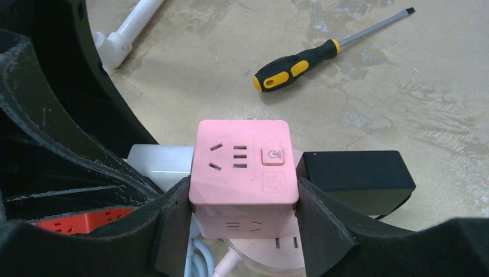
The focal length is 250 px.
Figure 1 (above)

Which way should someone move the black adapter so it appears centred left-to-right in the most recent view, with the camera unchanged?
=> Left.
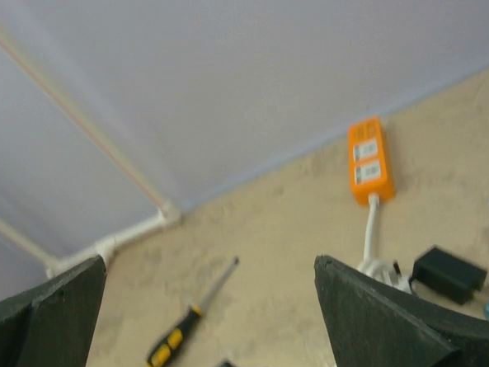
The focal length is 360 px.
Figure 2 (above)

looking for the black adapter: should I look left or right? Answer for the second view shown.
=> Right.
